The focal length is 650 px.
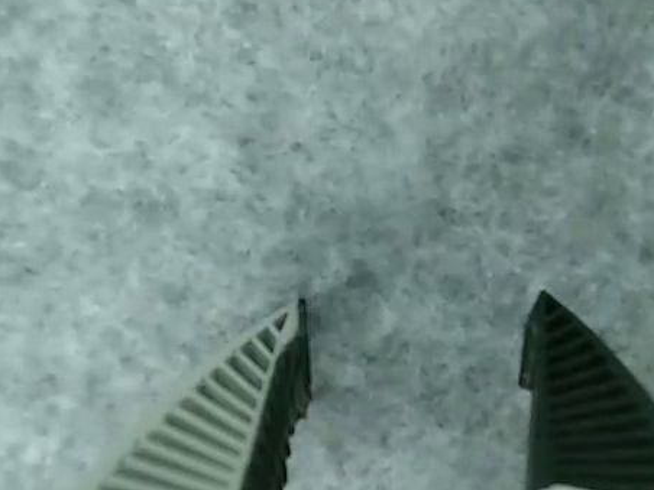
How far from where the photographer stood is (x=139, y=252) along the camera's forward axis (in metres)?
0.115

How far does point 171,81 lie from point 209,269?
32 millimetres

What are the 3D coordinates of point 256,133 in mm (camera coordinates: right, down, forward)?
(-12, -19, 112)

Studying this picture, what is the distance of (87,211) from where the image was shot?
0.370 ft

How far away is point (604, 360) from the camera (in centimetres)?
10.0

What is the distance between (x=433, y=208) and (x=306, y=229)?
0.92 inches

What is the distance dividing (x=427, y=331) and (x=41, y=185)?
72 mm

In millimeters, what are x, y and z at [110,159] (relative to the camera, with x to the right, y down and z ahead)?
(-36, -14, 111)

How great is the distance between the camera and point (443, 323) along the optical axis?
124 mm

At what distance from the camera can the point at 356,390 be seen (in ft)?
0.410

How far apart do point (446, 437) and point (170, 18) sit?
0.302ft

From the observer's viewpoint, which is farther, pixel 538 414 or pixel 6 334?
pixel 6 334

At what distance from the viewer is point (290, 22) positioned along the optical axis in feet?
0.356

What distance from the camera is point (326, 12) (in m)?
0.108

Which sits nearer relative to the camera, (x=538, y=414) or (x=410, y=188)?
(x=538, y=414)

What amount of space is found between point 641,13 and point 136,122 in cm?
9.0

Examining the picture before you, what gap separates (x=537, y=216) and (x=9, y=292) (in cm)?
9.4

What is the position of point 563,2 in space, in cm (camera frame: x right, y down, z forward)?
(4.1, -4.3, 11.1)

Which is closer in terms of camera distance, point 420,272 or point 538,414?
point 538,414

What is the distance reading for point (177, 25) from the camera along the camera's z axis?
10.8 centimetres

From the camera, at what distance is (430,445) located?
0.129 m
